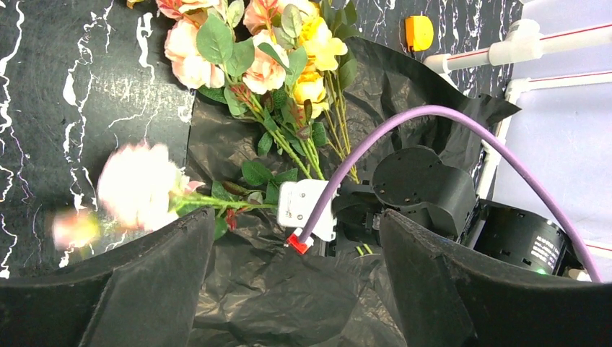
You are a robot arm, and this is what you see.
> Which of the two, the surface at x=83, y=131 or the surface at x=475, y=298, is further from the camera?
The surface at x=83, y=131
> Find out if the surface at x=42, y=255 is farther than 6.8 inches from the camera
Yes or no?
Yes
> Please verify whether the lens is less than 1 inch from the surface at x=46, y=320. Yes or no?
No
> Which is closer to the camera if you compare the surface at x=402, y=204 and the surface at x=195, y=69?
The surface at x=402, y=204
> Distance of the surface at x=109, y=288 from the lens?
2.7 inches
